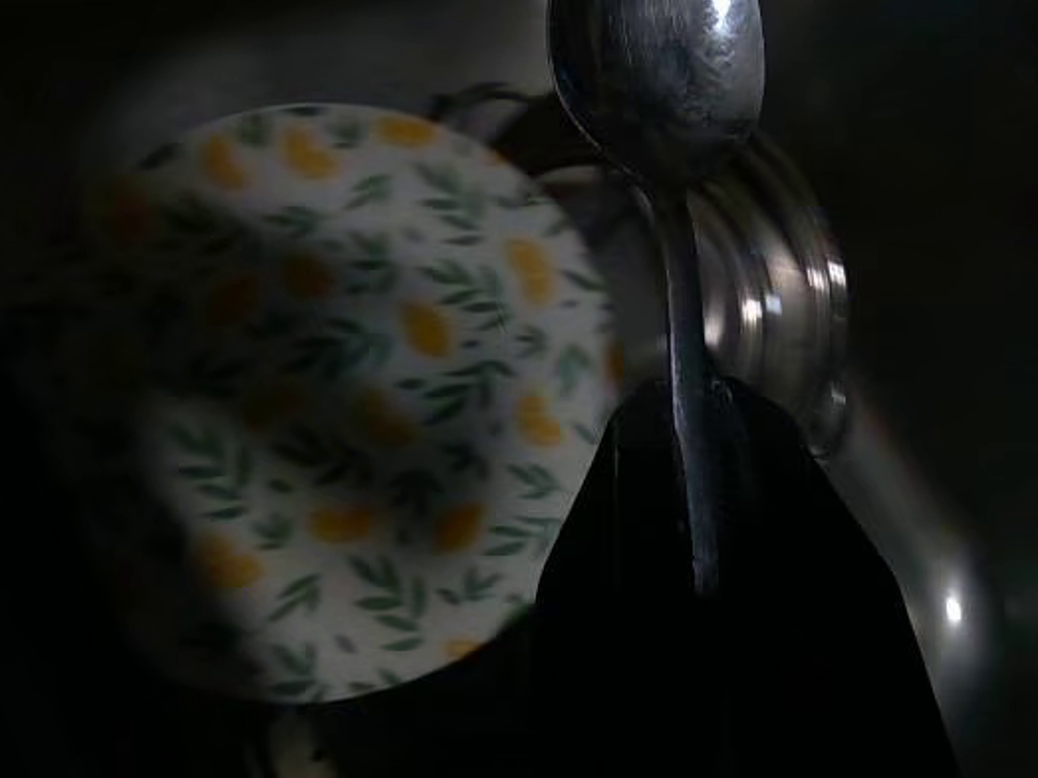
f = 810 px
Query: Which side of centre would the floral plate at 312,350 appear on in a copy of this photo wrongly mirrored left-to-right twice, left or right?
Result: left
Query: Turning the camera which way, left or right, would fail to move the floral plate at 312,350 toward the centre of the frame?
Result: right
